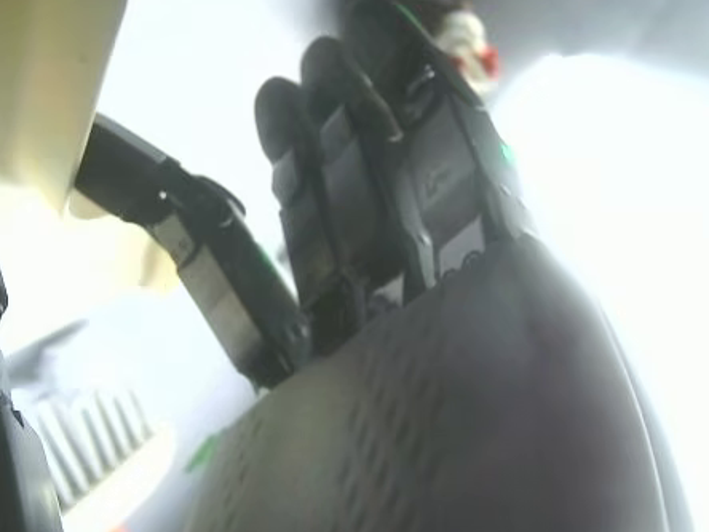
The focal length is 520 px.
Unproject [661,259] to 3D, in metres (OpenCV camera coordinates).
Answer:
(0.205, -0.004, 0.362)

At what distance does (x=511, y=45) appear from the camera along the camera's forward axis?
331 millimetres

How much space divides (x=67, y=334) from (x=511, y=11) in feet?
1.003

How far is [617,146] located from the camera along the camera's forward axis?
329 millimetres

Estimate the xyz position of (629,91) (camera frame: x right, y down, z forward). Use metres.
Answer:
(0.156, -0.099, 0.305)

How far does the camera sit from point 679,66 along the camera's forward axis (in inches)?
11.20

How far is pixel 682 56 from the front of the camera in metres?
0.281

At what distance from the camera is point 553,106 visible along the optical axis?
33.5 cm

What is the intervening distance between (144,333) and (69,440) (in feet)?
0.222

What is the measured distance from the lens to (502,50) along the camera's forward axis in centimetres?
33.5

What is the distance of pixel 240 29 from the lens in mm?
215

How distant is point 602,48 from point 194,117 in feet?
0.754

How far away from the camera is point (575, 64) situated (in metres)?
0.313

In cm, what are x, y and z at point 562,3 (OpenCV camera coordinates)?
(11.8, -14.9, 30.3)

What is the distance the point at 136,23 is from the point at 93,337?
14.4 cm

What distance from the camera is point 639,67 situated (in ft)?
0.967
